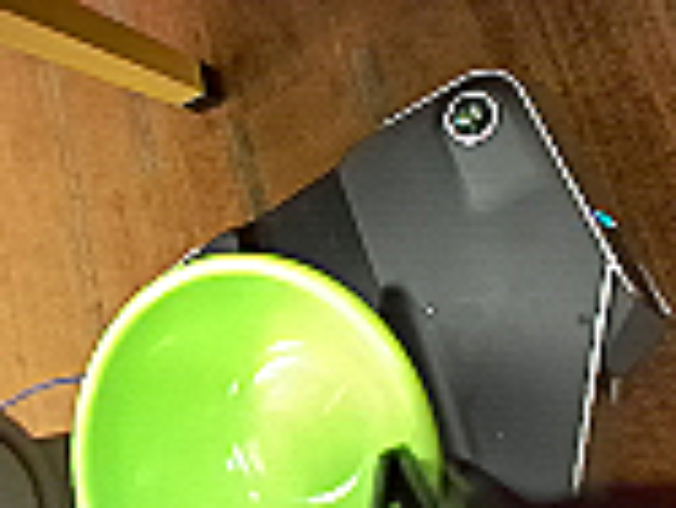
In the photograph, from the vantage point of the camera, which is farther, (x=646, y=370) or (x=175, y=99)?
(x=175, y=99)

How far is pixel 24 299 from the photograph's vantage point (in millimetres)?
1543

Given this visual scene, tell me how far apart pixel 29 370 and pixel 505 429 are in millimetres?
1551

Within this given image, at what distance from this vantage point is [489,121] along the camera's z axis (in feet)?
1.585

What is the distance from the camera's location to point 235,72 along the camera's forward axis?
1.056 m

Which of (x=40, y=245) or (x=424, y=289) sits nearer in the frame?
(x=424, y=289)

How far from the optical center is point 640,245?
2.162 feet

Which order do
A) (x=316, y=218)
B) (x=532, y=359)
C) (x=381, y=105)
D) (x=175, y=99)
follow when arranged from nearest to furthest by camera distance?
(x=532, y=359) < (x=316, y=218) < (x=381, y=105) < (x=175, y=99)

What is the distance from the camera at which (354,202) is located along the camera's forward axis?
576 mm

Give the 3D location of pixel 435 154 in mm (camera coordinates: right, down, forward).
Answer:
(104, -107, 521)

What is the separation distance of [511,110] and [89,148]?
4.031 ft

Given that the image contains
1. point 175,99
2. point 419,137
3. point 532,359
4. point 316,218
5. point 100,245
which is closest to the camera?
point 532,359

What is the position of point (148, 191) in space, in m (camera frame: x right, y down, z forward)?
(-0.465, -0.154, 1.212)

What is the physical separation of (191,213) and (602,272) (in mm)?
914

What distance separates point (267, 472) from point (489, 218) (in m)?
0.380

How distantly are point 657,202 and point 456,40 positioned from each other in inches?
15.45

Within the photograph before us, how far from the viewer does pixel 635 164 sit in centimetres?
66.2

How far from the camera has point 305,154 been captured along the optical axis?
37.79 inches

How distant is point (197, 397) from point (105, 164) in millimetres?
1317

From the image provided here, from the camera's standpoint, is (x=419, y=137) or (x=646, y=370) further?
(x=646, y=370)

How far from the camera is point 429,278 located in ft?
1.687

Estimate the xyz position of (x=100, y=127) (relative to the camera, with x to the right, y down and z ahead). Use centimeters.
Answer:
(-64.0, -34.3, 132.6)

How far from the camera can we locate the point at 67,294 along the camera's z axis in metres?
1.412
